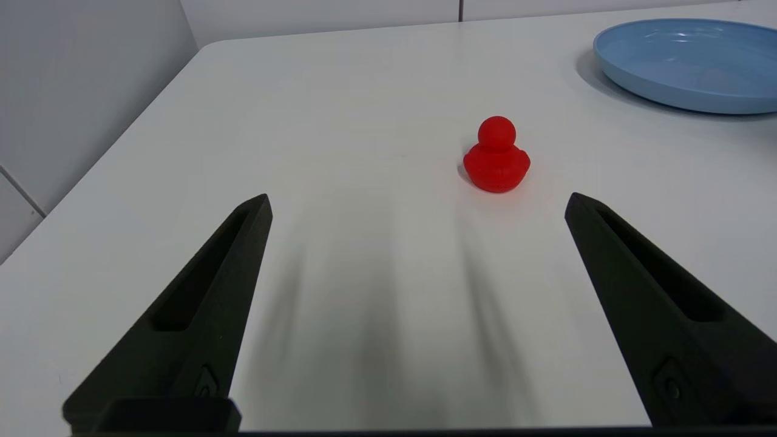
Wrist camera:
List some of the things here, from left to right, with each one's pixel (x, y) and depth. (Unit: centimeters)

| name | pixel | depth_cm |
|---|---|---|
| red rubber duck | [495, 164] | 26.7 |
| blue plastic plate | [711, 66] | 40.1 |

